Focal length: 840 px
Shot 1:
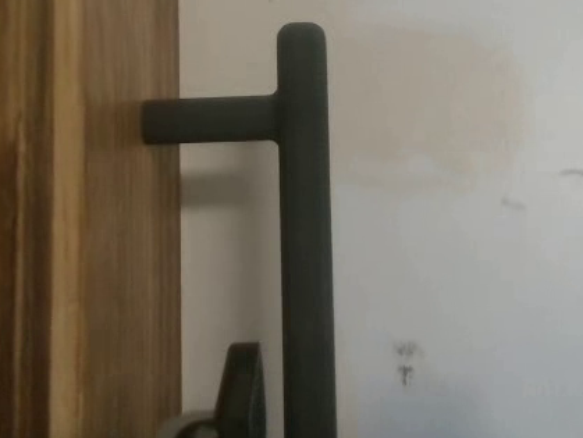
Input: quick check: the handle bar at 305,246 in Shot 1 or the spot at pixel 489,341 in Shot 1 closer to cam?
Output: handle bar at 305,246 in Shot 1
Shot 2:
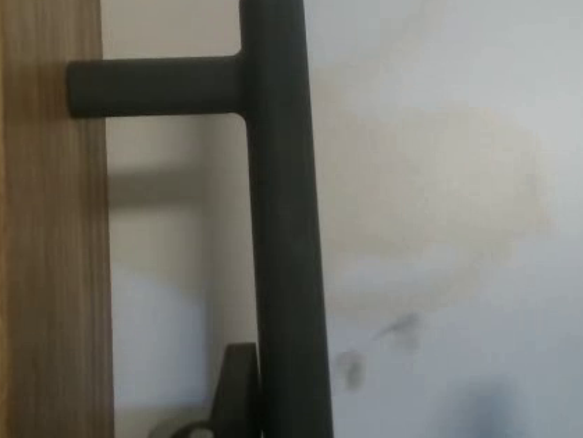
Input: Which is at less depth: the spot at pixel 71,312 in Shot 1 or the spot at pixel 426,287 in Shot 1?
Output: spot at pixel 71,312 in Shot 1
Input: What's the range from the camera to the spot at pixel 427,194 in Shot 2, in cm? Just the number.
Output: 26.6
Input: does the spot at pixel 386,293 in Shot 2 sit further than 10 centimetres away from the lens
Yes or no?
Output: yes
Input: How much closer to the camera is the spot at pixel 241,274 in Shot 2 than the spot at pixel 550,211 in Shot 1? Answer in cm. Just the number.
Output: 4.4
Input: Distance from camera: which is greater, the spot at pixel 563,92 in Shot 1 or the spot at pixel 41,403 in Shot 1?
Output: spot at pixel 563,92 in Shot 1
